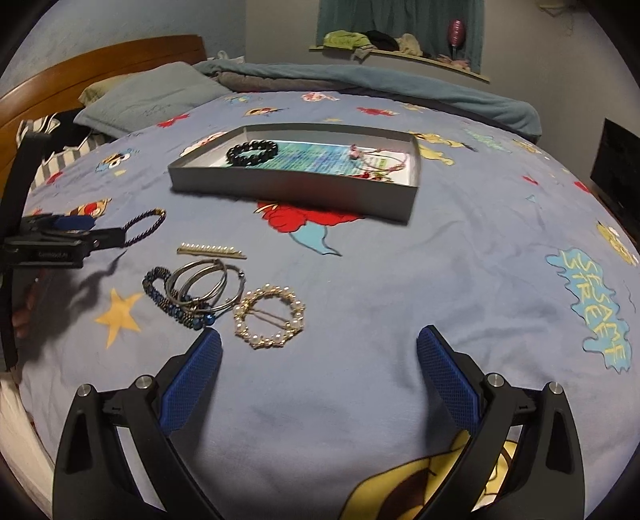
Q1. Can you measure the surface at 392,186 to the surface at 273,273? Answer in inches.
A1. 4.6

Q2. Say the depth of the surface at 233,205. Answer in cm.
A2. 23.4

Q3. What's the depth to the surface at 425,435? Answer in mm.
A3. 82

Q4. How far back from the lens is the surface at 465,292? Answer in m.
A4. 0.142

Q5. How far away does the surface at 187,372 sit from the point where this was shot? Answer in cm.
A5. 7.7

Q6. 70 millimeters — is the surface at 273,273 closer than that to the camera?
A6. no

